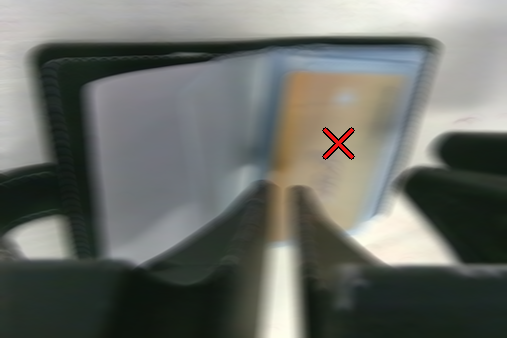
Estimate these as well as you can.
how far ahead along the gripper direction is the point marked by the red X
2.8 cm
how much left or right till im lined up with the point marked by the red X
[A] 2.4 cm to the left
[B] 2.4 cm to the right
[B]
